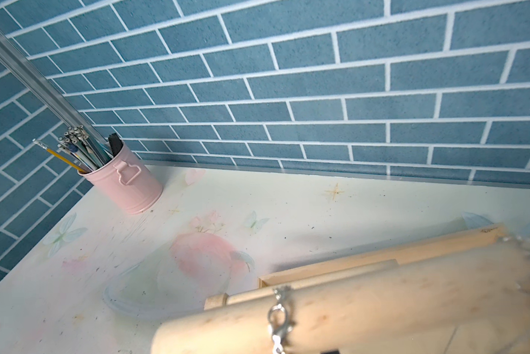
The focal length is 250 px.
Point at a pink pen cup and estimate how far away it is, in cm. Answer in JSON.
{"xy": [127, 183], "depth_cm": 49.0}
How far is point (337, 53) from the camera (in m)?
0.33
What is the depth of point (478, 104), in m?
0.32
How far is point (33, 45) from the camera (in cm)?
50.8
